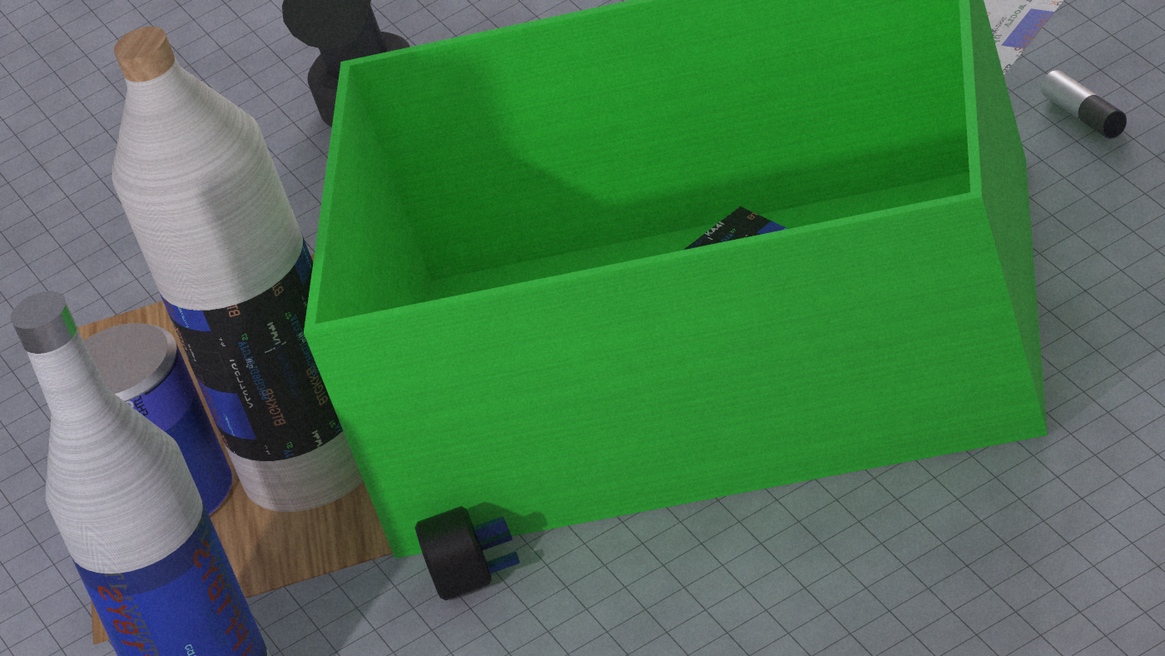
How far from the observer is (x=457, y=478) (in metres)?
2.412

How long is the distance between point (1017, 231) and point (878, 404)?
0.145 m

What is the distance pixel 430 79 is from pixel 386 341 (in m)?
0.254

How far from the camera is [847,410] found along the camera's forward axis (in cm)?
237.2

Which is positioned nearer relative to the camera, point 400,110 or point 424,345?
point 424,345

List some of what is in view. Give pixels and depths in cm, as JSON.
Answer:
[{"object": "battery", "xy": [1083, 104], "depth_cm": 258.1}]

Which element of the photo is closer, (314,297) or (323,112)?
(314,297)

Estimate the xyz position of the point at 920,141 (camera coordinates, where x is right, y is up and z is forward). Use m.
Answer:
(0.203, 0.112, 2.569)

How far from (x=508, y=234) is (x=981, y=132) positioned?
38.8 centimetres

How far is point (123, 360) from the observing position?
8.146ft

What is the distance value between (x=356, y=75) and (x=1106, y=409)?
499 millimetres

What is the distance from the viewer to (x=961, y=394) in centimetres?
236.2

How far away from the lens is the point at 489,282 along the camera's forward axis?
262.9 centimetres

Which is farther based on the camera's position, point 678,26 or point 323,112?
point 323,112

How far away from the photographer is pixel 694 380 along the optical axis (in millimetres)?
2362

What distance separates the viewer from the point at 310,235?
272.9 centimetres

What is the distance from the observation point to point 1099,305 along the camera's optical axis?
96.66 inches

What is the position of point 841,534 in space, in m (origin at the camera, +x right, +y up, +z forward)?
(0.143, -0.114, 2.362)
